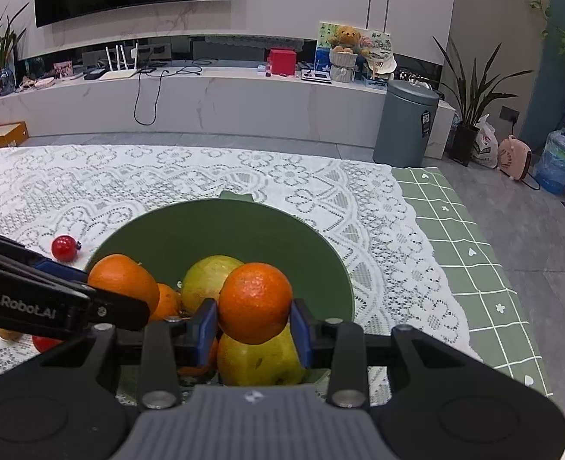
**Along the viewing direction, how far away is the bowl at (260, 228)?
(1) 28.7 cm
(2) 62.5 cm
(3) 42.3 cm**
(1)

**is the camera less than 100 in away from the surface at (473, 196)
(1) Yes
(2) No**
(1)

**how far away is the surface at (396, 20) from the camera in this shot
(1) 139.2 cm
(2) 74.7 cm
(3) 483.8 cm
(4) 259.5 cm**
(1)

